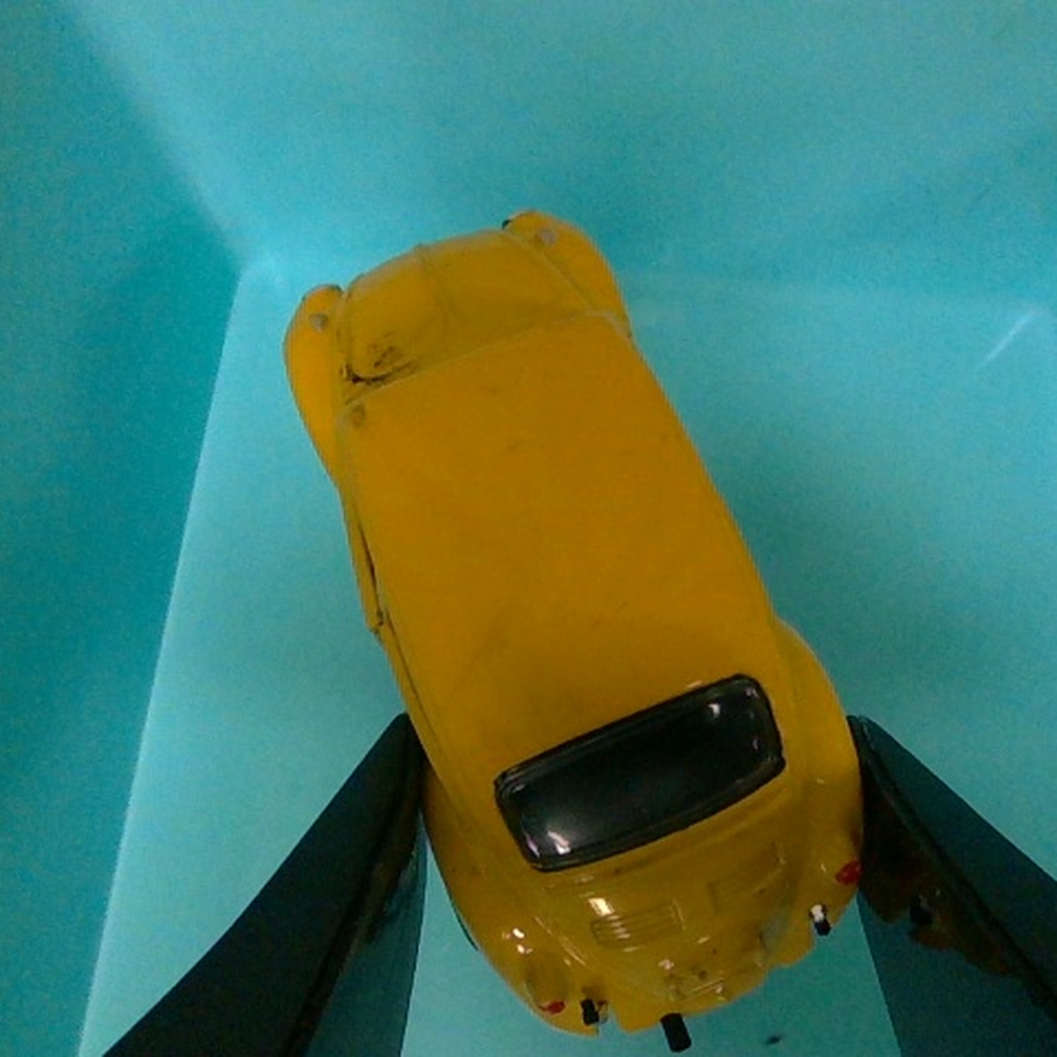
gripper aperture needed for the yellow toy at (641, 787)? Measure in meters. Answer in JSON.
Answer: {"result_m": 0.03}
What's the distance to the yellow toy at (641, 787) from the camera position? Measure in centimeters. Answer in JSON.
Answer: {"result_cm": 7}
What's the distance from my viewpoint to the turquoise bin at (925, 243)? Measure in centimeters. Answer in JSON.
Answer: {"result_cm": 20}
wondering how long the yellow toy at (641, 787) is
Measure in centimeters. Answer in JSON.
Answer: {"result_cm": 9}
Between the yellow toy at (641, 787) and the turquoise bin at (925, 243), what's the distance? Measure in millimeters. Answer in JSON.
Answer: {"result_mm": 179}
